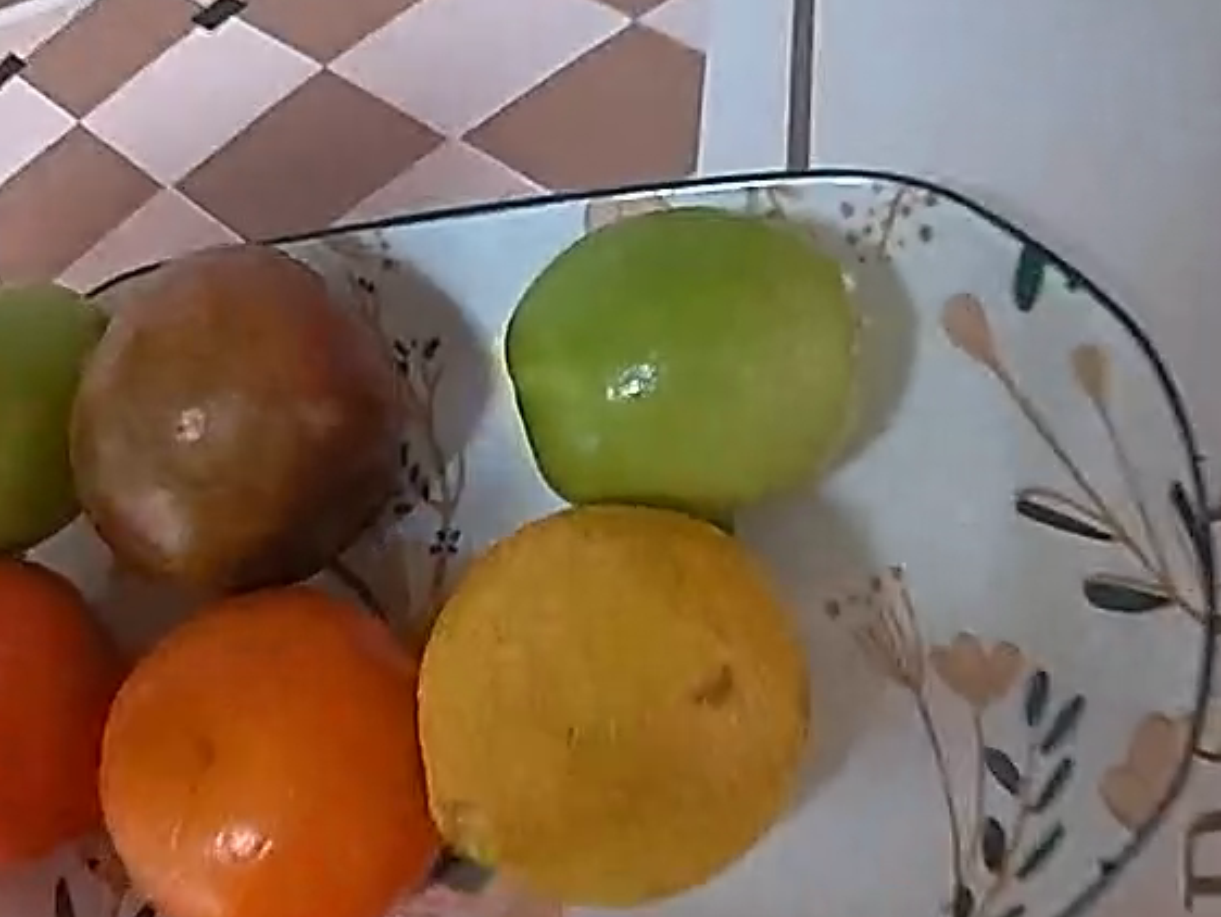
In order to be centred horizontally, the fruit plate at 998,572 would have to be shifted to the left.
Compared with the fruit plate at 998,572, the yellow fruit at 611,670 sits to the left in the photo.
